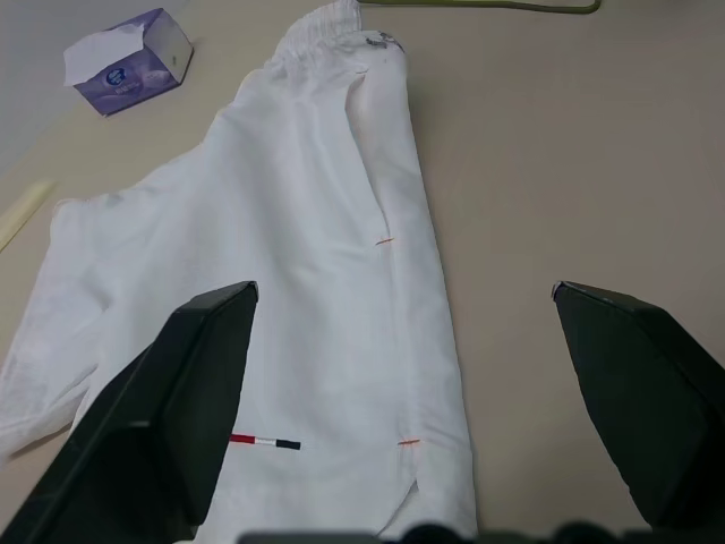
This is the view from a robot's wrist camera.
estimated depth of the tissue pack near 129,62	18.9 inches.
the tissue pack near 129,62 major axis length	5.6 inches.
